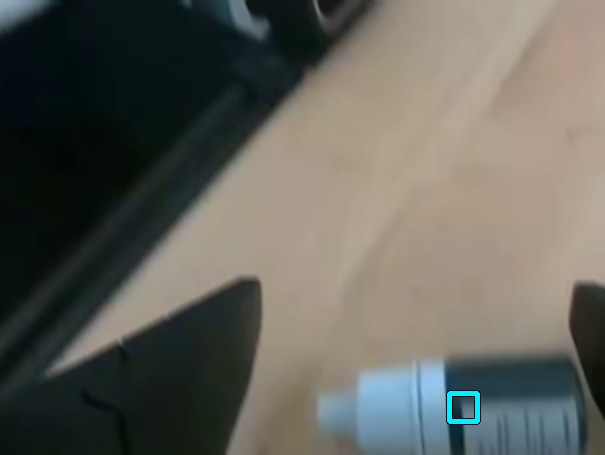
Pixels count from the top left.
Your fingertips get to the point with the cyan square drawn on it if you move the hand 0.5 cm to the right, 1.1 cm down and 1.9 cm back.
